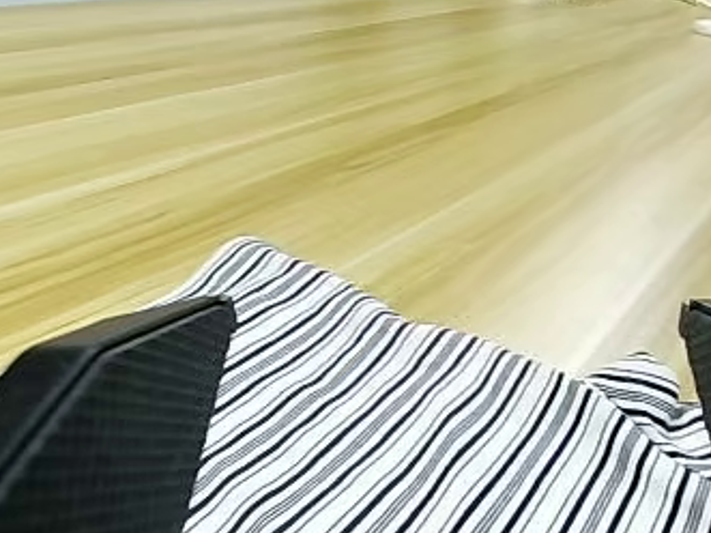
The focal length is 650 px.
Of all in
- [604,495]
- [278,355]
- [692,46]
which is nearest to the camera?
[604,495]

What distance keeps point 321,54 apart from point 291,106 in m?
0.201

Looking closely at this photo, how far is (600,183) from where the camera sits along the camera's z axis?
0.548 m

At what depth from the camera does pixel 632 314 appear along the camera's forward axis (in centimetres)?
38.5

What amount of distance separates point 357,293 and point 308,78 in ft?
1.399

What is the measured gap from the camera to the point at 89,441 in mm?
70

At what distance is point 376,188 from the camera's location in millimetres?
519

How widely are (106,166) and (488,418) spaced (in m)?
0.360

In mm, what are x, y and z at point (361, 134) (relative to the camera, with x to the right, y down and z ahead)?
(7, -122, 612)

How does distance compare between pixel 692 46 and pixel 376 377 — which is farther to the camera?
pixel 692 46

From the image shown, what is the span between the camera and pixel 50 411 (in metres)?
0.067

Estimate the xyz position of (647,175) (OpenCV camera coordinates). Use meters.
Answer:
(0.272, -0.087, 0.574)

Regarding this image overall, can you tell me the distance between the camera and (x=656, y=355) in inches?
13.90

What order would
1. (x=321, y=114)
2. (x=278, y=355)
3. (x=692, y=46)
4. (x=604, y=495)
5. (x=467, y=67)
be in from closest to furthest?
(x=604, y=495) < (x=278, y=355) < (x=321, y=114) < (x=467, y=67) < (x=692, y=46)

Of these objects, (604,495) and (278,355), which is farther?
(278,355)

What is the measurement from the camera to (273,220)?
18.45 inches

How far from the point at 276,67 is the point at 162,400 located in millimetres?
725

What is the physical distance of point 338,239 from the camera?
44.8 centimetres

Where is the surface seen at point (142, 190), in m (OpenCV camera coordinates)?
(-0.145, -0.053, 0.493)

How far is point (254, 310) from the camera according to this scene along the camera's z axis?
371 mm

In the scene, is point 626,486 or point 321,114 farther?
point 321,114

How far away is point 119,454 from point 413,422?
23.7 centimetres

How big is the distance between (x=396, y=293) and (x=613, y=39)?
3.089ft
